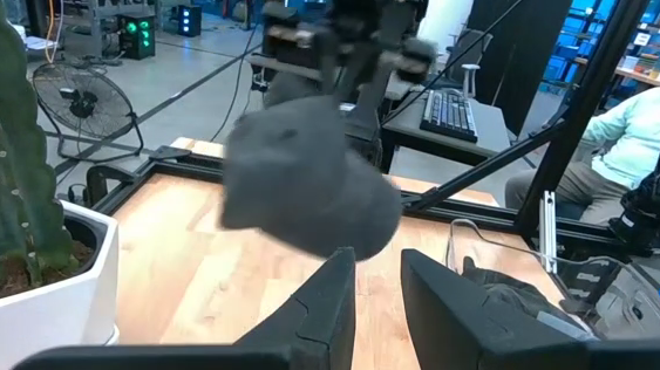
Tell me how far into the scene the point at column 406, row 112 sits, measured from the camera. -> 115.4 cm
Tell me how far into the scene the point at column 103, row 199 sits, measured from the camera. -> 59.1 cm
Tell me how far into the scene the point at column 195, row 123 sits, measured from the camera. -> 315.5 cm
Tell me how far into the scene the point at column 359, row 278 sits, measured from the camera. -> 55.6 cm
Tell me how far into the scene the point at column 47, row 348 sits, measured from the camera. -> 28.8 cm
